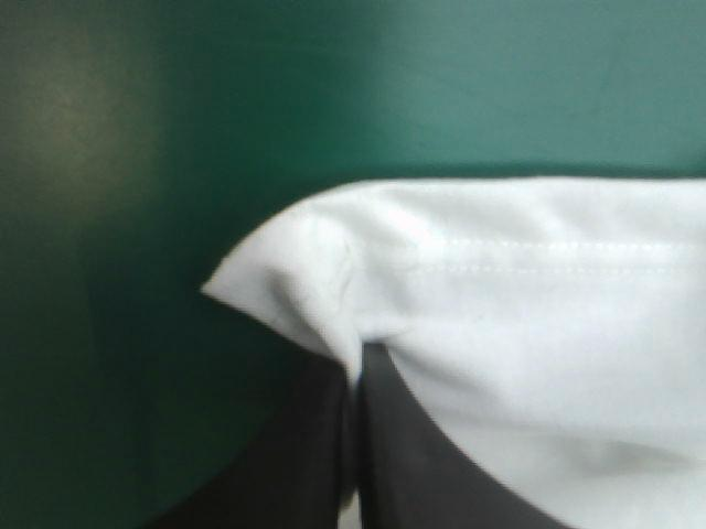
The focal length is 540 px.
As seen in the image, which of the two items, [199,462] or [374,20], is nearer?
[374,20]

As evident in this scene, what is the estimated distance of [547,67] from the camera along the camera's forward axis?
0.097 m

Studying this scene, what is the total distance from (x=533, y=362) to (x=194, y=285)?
0.073 meters

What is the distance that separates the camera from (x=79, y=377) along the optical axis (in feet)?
0.380

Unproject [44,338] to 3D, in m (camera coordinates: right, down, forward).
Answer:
(-0.062, 0.021, 0.112)

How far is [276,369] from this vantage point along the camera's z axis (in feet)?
0.387

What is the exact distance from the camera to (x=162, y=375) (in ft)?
0.383

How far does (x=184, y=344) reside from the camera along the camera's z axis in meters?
0.114

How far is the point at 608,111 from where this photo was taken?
101mm

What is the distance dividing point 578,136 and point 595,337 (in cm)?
4.5

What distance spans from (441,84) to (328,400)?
0.190ft

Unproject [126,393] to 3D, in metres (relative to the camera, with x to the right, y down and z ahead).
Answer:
(-0.048, 0.034, 0.118)

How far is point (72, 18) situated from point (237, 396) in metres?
0.080

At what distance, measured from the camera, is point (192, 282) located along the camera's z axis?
0.357ft

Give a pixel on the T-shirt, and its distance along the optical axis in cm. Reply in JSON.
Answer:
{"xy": [530, 320], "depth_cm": 11.7}

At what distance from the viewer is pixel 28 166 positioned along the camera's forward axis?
9.7 cm
